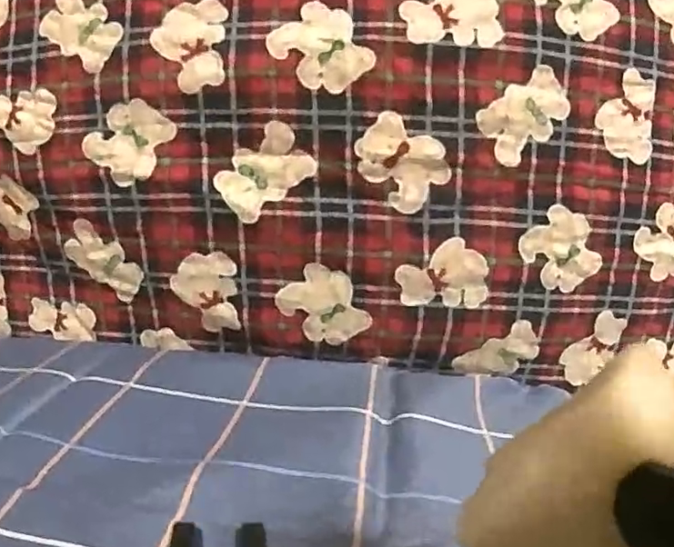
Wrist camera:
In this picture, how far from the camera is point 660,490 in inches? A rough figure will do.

about 4 in

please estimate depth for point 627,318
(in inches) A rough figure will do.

about 18 in

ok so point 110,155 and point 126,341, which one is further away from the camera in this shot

point 126,341

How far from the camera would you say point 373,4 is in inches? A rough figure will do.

about 15 in

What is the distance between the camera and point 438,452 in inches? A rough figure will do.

about 13 in

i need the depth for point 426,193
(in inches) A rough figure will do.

about 16 in

